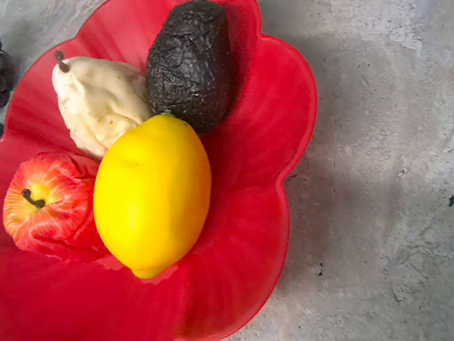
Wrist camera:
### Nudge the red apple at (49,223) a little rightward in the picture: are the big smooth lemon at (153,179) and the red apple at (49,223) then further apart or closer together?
Closer together

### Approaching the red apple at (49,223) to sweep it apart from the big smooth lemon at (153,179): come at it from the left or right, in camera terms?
Right

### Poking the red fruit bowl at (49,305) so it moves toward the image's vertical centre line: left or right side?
Left

